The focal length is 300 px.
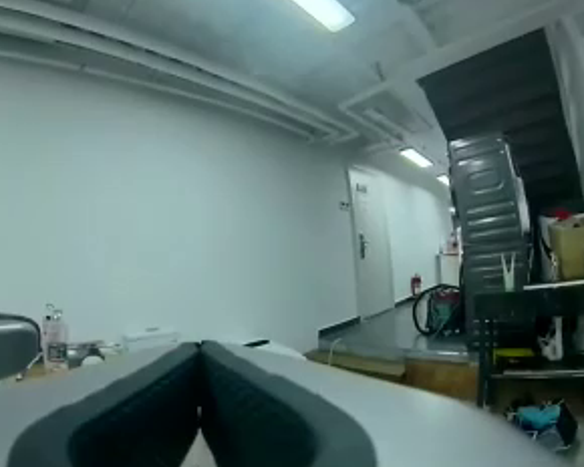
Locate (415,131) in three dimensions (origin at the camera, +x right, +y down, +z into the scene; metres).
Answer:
(1.669, -1.281, 3.945)

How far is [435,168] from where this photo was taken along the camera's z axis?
5157 millimetres

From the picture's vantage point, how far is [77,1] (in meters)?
1.292

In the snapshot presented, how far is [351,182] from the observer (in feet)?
13.411

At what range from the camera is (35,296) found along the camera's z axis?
128.4 cm

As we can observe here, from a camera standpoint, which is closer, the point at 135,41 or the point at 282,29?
the point at 135,41

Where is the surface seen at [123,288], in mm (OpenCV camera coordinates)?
(-1027, 373, 1702)

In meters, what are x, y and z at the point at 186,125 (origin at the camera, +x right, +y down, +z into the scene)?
(-0.808, -0.856, 2.203)

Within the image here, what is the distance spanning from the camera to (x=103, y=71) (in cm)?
159.0

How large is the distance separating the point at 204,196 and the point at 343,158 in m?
2.366

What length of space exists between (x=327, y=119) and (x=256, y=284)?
1729mm

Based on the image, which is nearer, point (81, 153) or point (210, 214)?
point (81, 153)

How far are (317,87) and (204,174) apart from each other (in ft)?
5.102

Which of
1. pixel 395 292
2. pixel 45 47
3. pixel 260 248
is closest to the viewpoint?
pixel 45 47

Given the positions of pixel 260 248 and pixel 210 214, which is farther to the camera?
pixel 260 248

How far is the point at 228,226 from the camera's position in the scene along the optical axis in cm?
241.8

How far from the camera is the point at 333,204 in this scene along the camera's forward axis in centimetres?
369.3

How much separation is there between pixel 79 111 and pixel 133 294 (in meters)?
1.279

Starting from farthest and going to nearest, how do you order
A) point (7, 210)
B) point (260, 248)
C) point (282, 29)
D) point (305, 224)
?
point (305, 224)
point (260, 248)
point (282, 29)
point (7, 210)

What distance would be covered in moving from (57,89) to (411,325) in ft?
13.170

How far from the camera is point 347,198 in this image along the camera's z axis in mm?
3967

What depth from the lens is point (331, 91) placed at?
3.077 meters

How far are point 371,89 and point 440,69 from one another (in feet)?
2.084
